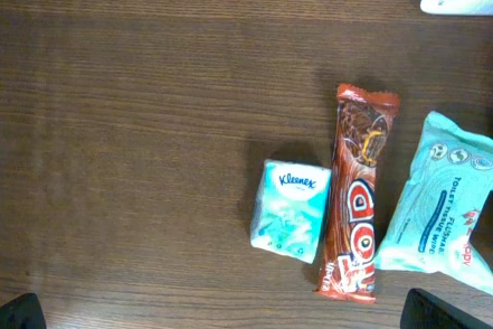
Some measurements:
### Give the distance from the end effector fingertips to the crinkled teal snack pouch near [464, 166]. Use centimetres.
23.6 cm.

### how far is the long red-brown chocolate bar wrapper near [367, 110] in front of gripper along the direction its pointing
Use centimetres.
20.9 cm.

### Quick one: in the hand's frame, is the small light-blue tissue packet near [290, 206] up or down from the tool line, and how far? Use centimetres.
Down by 7.0 cm.

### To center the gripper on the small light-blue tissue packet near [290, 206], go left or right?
Right.

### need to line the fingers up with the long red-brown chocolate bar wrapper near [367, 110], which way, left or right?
Right.

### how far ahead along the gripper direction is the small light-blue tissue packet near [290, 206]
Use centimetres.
17.9 cm.

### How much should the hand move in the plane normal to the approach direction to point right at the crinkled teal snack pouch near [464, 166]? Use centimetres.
Right by 16.9 cm, then down by 2.9 cm.

